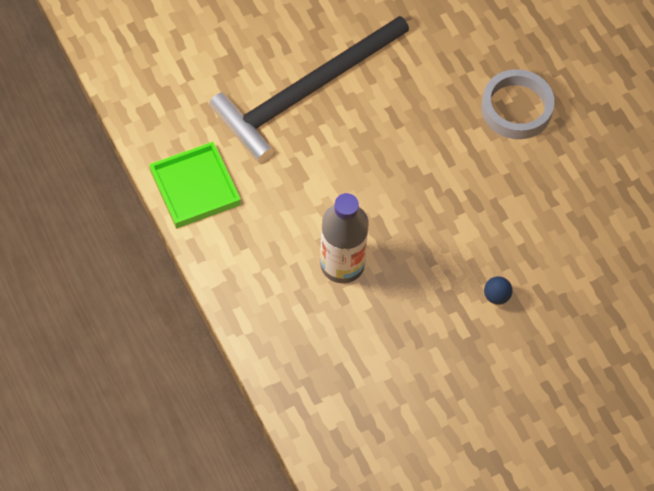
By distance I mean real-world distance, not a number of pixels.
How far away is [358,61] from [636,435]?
0.64 m

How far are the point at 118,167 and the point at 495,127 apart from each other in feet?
3.97

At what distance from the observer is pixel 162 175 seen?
2570 mm

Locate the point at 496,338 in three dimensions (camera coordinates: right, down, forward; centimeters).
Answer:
(21.7, 11.9, 247.6)

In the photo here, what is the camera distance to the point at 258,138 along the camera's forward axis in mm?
2574

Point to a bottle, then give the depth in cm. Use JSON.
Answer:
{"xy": [344, 240], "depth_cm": 240.4}

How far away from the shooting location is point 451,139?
2611 millimetres

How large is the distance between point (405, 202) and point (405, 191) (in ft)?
0.06

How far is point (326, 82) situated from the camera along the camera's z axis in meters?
2.63

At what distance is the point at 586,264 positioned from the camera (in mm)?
2528

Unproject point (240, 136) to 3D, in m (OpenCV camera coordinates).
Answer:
(-0.115, -0.146, 2.581)

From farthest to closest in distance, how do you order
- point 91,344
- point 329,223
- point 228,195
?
1. point 91,344
2. point 228,195
3. point 329,223

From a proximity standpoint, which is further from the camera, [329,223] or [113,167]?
[113,167]

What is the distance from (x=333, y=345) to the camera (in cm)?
246.5

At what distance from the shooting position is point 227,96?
2611 mm

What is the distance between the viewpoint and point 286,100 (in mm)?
2606

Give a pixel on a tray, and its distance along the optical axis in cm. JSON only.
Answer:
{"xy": [194, 185], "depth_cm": 256.5}

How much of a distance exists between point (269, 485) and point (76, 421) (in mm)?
360

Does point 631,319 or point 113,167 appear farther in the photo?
point 113,167
